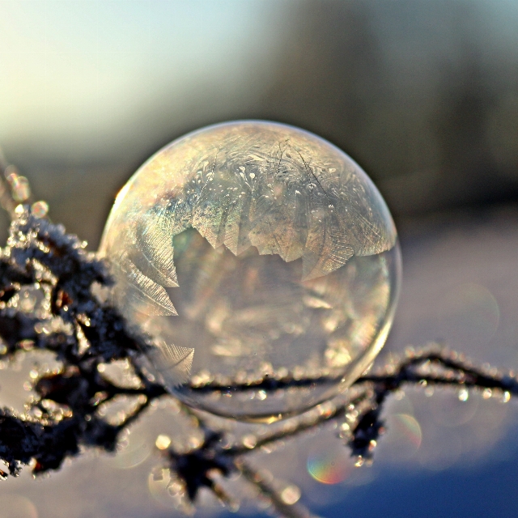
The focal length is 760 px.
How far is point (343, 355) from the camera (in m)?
0.102
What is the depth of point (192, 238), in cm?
9.6
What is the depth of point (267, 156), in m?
0.100
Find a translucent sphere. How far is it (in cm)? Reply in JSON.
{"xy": [253, 269], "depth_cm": 9.8}
